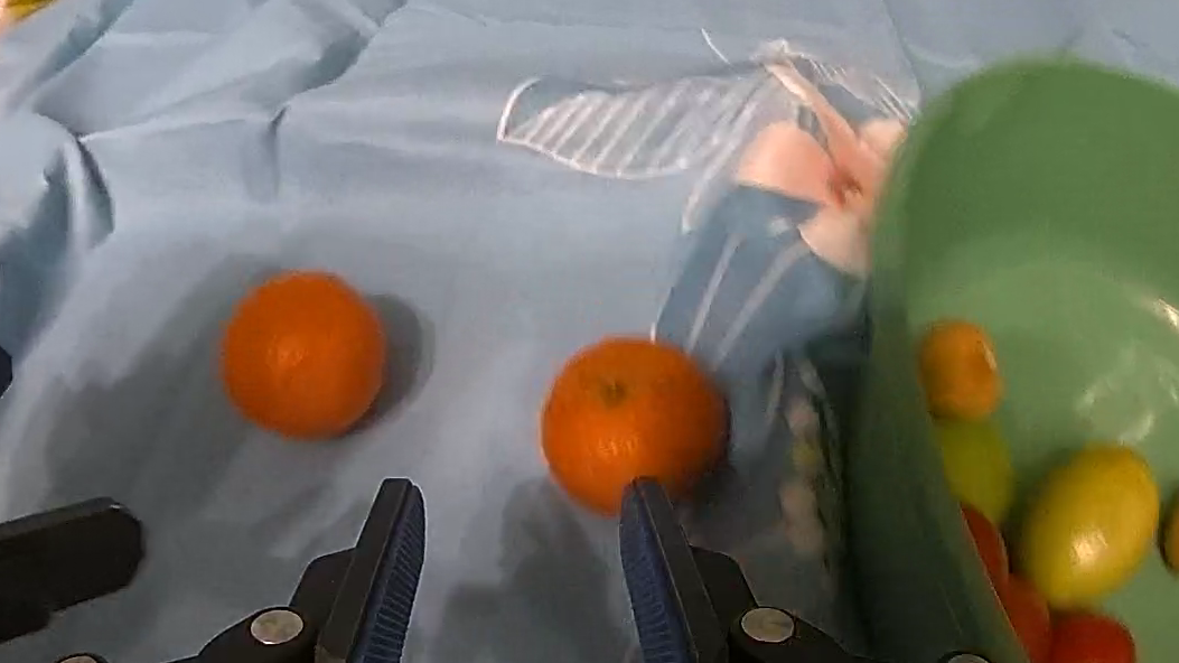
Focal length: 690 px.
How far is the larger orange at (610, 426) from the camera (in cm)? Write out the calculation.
True size ≈ 4.1 cm
Edge pixels: (542, 441), (723, 402)
Apparent size = √((723 − 542)² + (441 − 402)²) = 185 px
Depth = focal length × true size / apparent size = 690 × 4.1 / 185 = 15.3 cm
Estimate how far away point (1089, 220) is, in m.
0.16
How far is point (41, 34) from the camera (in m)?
0.39
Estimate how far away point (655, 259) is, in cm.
20.6
